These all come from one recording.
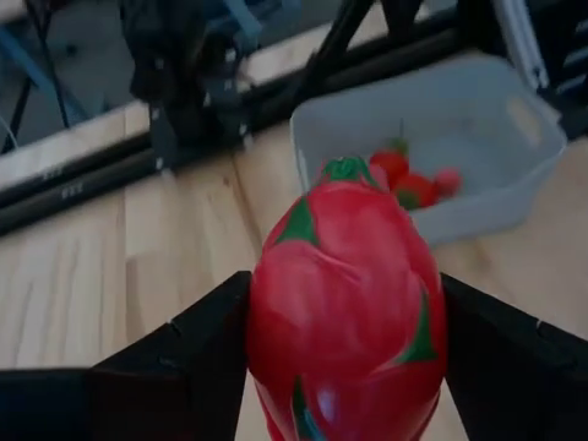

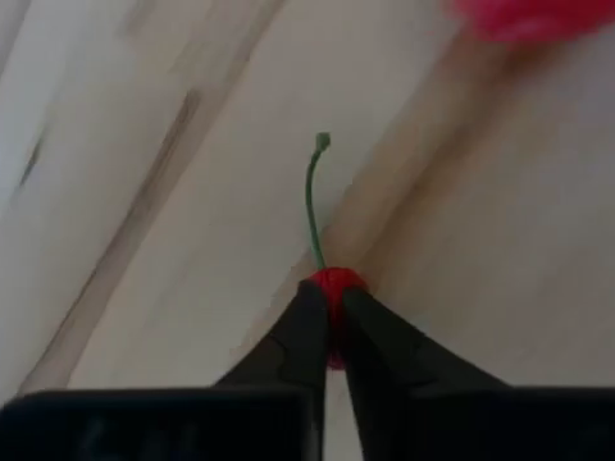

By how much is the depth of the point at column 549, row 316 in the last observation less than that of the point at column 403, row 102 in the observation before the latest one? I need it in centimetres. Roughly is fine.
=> 28
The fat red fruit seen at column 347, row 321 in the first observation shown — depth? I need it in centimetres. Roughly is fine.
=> 8
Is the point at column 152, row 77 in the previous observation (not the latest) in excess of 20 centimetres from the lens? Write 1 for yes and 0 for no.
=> 1
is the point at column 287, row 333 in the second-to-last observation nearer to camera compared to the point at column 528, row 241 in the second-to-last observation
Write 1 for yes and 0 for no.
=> 1
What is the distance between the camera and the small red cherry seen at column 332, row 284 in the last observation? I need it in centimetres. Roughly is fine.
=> 11
